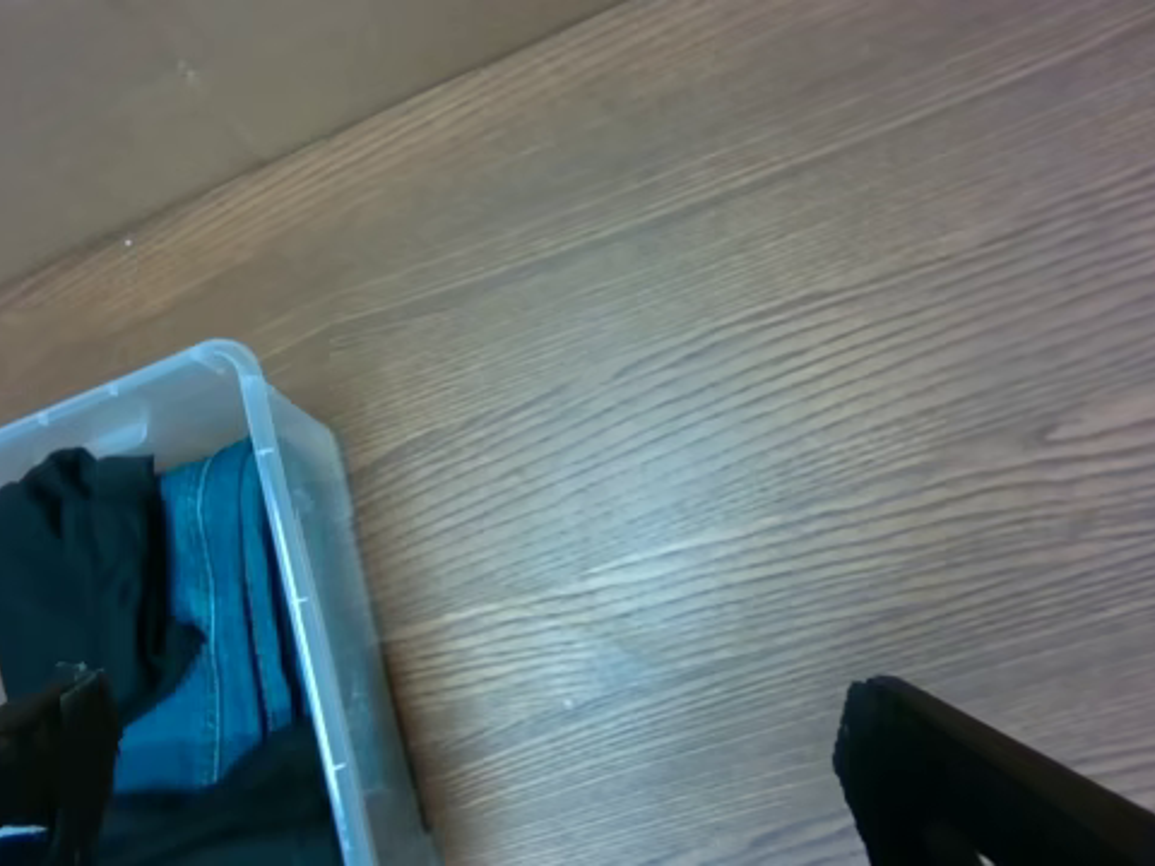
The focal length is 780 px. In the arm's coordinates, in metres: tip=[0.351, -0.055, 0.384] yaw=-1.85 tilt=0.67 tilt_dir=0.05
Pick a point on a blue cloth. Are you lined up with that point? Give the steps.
Blue cloth: pixel (234, 701)
Spot straight below the gripper: (646, 615)
Gap right in the image ≈ -0.234 m
Gap up in the image ≈ -0.050 m
Image right, in the arm's axes = (cos(yaw), sin(yaw)) = (cos(-1.85), sin(-1.85)) = (-0.276, -0.961)
Image up, in the arm's axes = (-sin(yaw), cos(yaw)) = (0.961, -0.276)
Move = gap right × image right + gap up × image up = -0.234 × (-0.276, -0.961) + (-0.050) × (0.961, -0.276) = (0.017, 0.239) m
Goal = tip + move = (0.351, -0.055) + (0.017, 0.239) = (0.368, 0.184) m
Length of the move = √(0.017² + 0.239²) = 0.240 m
Lined up (within 0.02 m)? 0.240 ≥ 0.02, so no
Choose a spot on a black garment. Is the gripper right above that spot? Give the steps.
Black garment: pixel (68, 537)
Spot straight below the gripper: (646, 615)
Gap right in the image ≈ -0.321 m
Gap up in the image ≈ 0.043 m
Image right, in the arm's axes = (cos(yaw), sin(yaw)) = (cos(-1.85), sin(-1.85)) = (-0.276, -0.961)
Image up, in the arm's axes = (-sin(yaw), cos(yaw)) = (0.961, -0.276)
Move = gap right × image right + gap up × image up = -0.321 × (-0.276, -0.961) + 0.043 × (0.961, -0.276) = (0.130, 0.297) m
Goal = tip + move = (0.351, -0.055) + (0.130, 0.297) = (0.481, 0.242) m
Length of the move = √(0.130² + 0.297²) = 0.324 m
Lined up (within 0.02 m)? 0.324 ≥ 0.02, so no
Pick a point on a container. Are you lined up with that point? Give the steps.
Container: pixel (198, 400)
Spot straight below the gripper: (646, 615)
Gap right in the image ≈ -0.251 m
Gap up in the image ≈ 0.125 m
Image right, in the arm's axes = (cos(yaw), sin(yaw)) = (cos(-1.85), sin(-1.85)) = (-0.276, -0.961)
Image up, in the arm's axes = (-sin(yaw), cos(yaw)) = (0.961, -0.276)
Move = gap right × image right + gap up × image up = -0.251 × (-0.276, -0.961) + 0.125 × (0.961, -0.276) = (0.189, 0.207) m
Goal = tip + move = (0.351, -0.055) + (0.189, 0.207) = (0.540, 0.152) m
Length of the move = √(0.189² + 0.207²) = 0.280 m
Lined up (within 0.02 m)? 0.280 ≥ 0.02, so no
